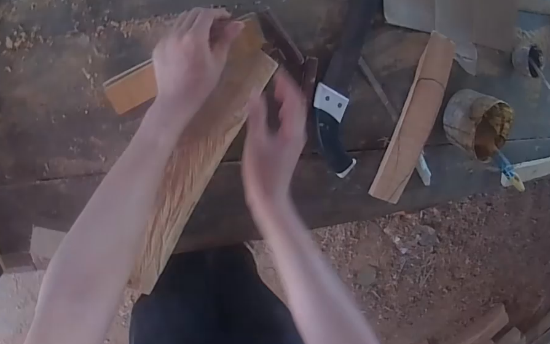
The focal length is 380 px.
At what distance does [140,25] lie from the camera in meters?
0.54

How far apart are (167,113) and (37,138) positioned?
0.30 metres

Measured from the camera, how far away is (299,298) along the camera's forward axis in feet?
1.46

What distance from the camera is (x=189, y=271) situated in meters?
0.68

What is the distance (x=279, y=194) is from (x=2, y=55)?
1.645 ft

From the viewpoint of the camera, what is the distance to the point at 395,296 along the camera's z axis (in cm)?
172.5

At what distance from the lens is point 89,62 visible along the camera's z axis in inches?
20.92

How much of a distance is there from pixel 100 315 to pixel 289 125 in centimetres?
30.9

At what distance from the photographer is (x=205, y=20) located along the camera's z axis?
0.44 m

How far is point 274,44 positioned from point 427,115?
0.32 meters

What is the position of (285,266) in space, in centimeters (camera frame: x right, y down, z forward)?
(1.4, 11.6, 45.6)

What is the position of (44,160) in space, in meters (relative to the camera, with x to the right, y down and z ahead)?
(-0.387, -0.022, 0.556)

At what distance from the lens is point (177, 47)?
0.43 metres

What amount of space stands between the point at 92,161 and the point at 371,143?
19.63 inches

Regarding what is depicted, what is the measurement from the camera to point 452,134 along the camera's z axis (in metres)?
0.69

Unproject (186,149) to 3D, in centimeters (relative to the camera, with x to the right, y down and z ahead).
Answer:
(-13.1, -3.4, 55.1)

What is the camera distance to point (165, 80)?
0.44 m
